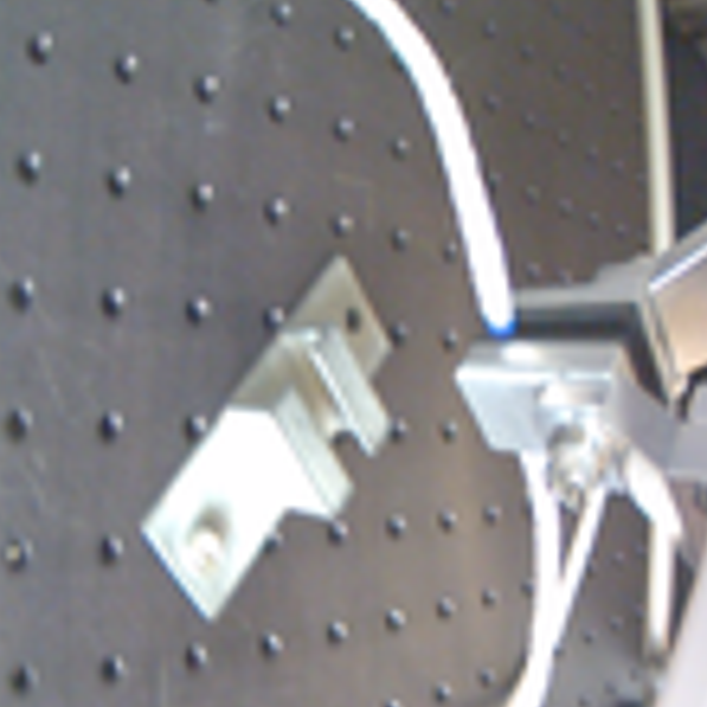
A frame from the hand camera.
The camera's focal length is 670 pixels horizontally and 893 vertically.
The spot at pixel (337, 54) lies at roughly 217 mm from the camera.
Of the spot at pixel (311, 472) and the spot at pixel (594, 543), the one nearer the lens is the spot at pixel (311, 472).
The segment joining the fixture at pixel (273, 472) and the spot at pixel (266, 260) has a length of 47 mm.
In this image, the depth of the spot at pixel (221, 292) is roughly 189 mm.
